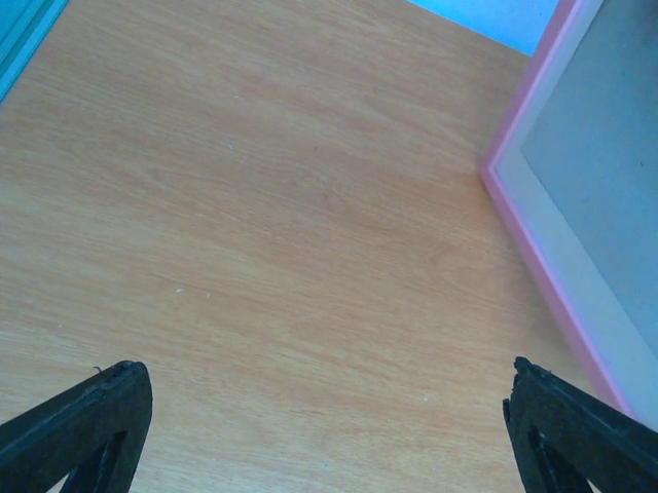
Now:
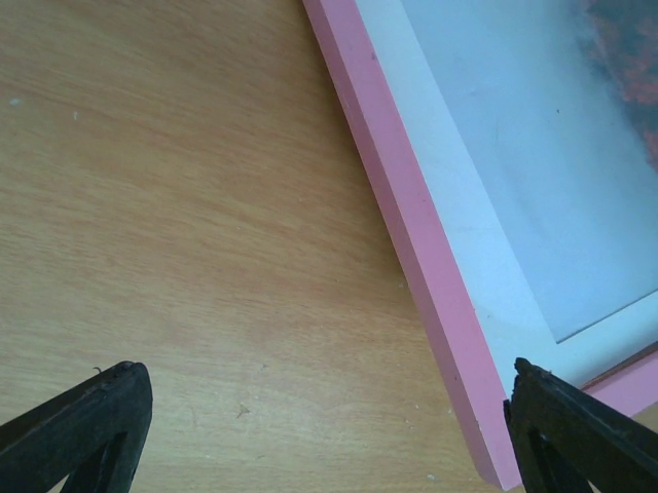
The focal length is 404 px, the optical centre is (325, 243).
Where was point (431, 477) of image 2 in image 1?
out of view
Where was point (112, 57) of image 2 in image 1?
[229, 260]
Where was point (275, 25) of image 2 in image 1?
[320, 230]
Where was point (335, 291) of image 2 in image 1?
[375, 404]
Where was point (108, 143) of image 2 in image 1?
[225, 309]
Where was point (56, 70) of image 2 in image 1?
[200, 271]
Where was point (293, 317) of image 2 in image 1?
[345, 425]
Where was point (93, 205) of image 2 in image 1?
[214, 348]
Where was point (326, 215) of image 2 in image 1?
[363, 347]
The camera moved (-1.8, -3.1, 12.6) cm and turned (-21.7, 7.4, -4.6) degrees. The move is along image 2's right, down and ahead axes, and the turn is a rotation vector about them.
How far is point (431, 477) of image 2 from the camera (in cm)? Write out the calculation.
Match in image 1: out of view, so can't triangulate
Depth ≈ 32.3 cm
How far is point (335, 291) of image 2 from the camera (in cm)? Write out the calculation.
Match in image 1: (375, 404)
Lens distortion: small
With the camera's turn undone = (375, 404) rotated by (21.7, -7.4, 4.6) degrees = (314, 244)
Shift in y = 244 - 291 = -47 px
Pixels from centre = 244 - 243 = 1 px
Depth = (focal length · move down - pixels from centre · move ahead) / shift = (404 · (-3.1) - 1 · 12.6) / (-47) = (-1252.4 - 12.6) / (-47) = -1265 / (-47) = 26.9 cm
